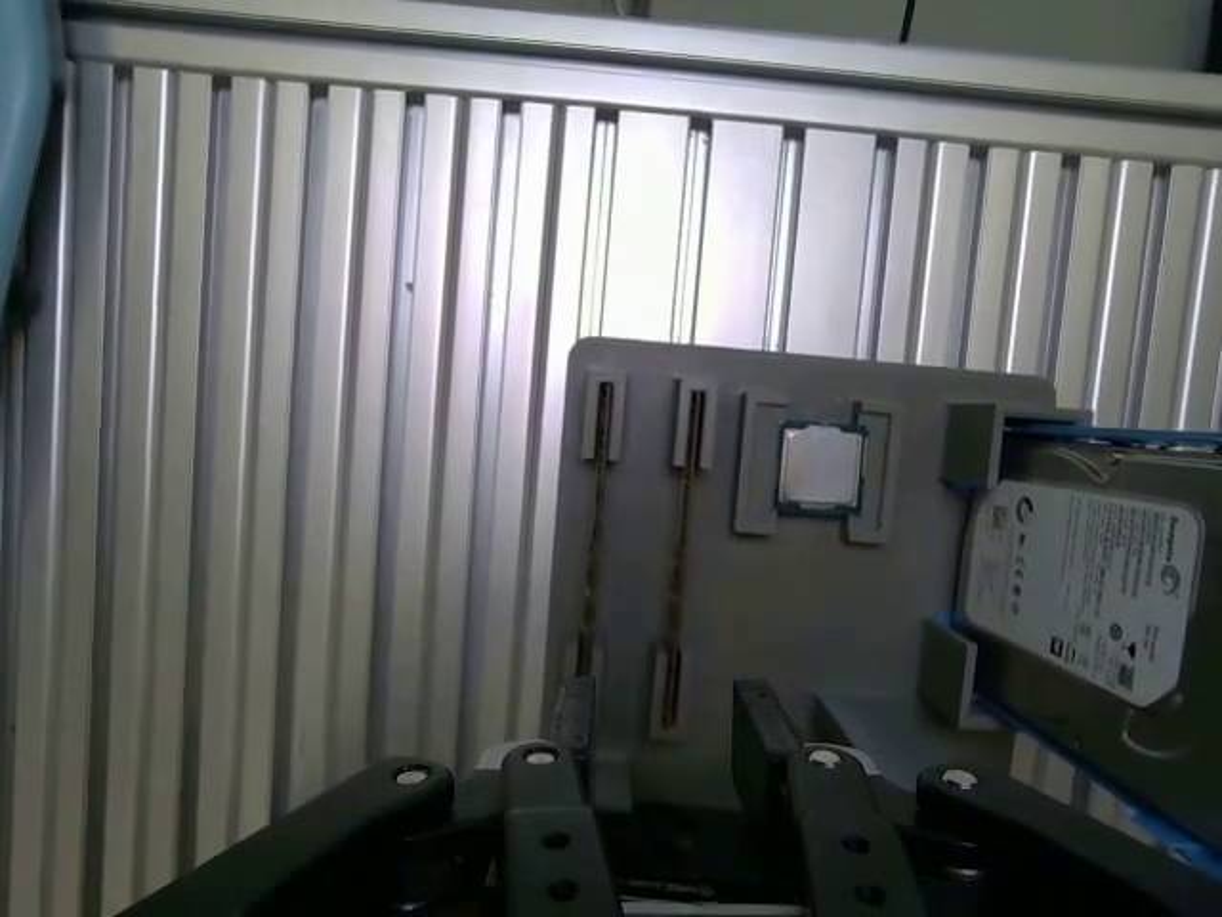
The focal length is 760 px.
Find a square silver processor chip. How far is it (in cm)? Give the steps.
Pixel: (821, 457)
Edges: (817, 511), (824, 425)
Span in the image = √((824 - 817)² + (511 - 425)²) = 86 px
True span ≈ 3.5 cm
Depth = focal length · true span / span in the image = 760 · 3.5 / 86 = 30.9 cm
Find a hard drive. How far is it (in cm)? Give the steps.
Pixel: (1093, 549)
Edges: (1090, 440), (1090, 768)
Span in the image = 768 - 440 = 328 px
True span ≈ 10.3 cm
Depth = focal length · true span / span in the image = 760 · 10.3 / 328 = 23.9 cm
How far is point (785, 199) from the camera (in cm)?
31.5
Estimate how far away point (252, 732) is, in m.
0.327
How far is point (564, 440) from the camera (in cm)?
31.3
